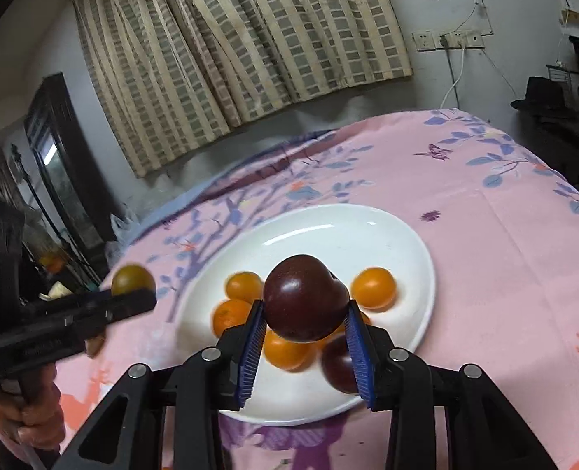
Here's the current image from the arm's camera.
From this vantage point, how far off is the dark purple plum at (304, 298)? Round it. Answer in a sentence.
Relative to the camera, the dark purple plum at (304, 298) sits at a depth of 10 cm.
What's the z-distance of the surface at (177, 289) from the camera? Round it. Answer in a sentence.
The distance from the camera to the surface at (177, 289) is 36 cm.
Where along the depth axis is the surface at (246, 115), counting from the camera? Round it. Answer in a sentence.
In camera coordinates, the surface at (246, 115) has a depth of 96 cm.
